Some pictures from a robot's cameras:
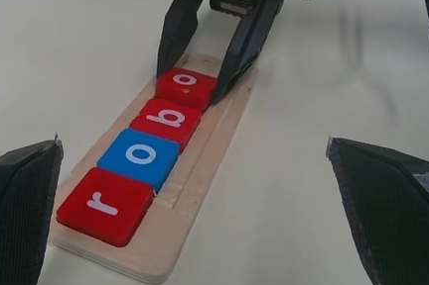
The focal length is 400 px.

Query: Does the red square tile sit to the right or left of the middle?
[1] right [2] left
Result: [2] left
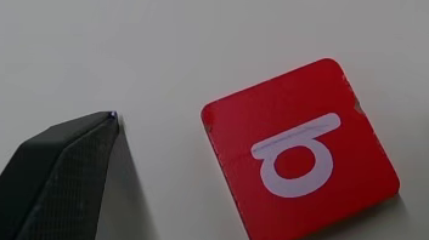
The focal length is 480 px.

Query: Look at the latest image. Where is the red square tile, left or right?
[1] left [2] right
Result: [2] right
